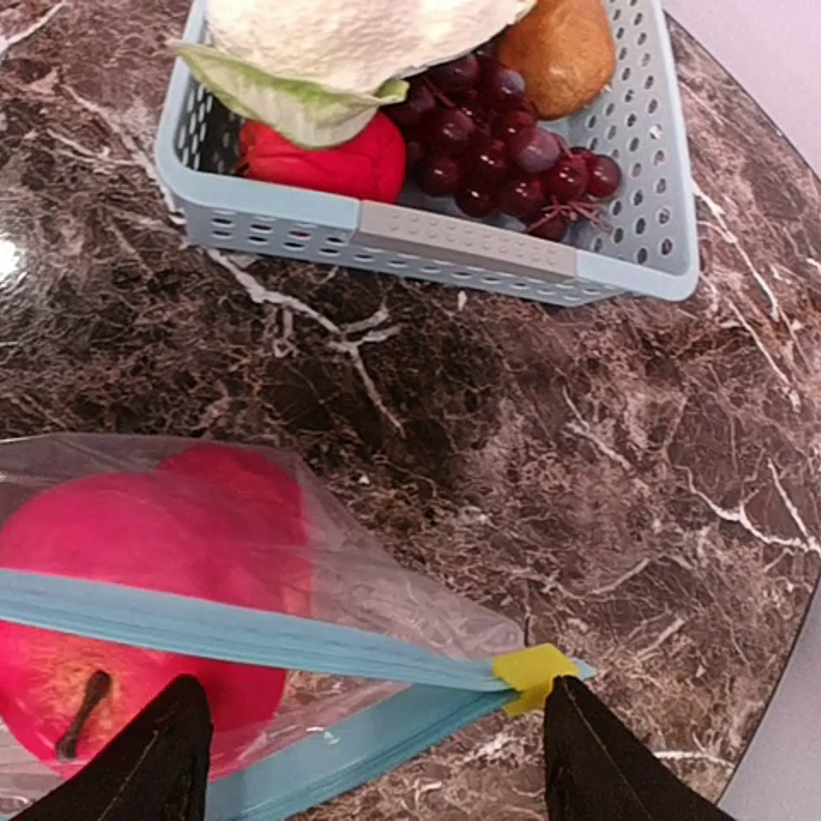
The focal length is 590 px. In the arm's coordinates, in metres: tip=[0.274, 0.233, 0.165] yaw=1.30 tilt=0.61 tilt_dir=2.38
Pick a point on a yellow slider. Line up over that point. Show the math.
Yellow slider: pixel (532, 669)
Going straight down, the gripper lands at: (266, 564)
Gap right in the image ≈ 0.027 m
Gap up in the image ≈ 0.007 m (measured in the arm's xy plane; from this camera angle, the point appears below the landing spot)
Image right, in the arm's axes = (cos(yaw), sin(yaw)) = (cos(1.30), sin(1.30)) = (0.267, 0.964)
Image up, in the arm's axes = (-sin(yaw), cos(yaw)) = (-0.964, 0.267)
Move = gap right × image right + gap up × image up = 0.027 × (0.267, 0.964) + 0.007 × (-0.964, 0.267) = (0.000, 0.028) m
Target = tip + move = (0.274, 0.233) + (0.000, 0.028) = (0.274, 0.261) m
Distance to move = √(0.000² + 0.028²) = 0.028 m
Lined up before the move (within 0.02 m)? 0.028 ≥ 0.02, so no
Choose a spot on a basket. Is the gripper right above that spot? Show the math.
Basket: pixel (529, 257)
Going straight down, the gripper lands at: (266, 564)
Gap right in the image ≈ 0.076 m
Gap up in the image ≈ 0.111 m
Image right, in the arm's axes = (cos(yaw), sin(yaw)) = (cos(1.30), sin(1.30)) = (0.267, 0.964)
Image up, in the arm's axes = (-sin(yaw), cos(yaw)) = (-0.964, 0.267)
Move = gap right × image right + gap up × image up = 0.076 × (0.267, 0.964) + 0.111 × (-0.964, 0.267) = (-0.087, 0.103) m
Target = tip + move = (0.274, 0.233) + (-0.087, 0.103) = (0.187, 0.336) m
Distance to move = √((-0.087)² + 0.103²) = 0.135 m
Lined up (within 0.02 m)? 0.135 ≥ 0.02, so no
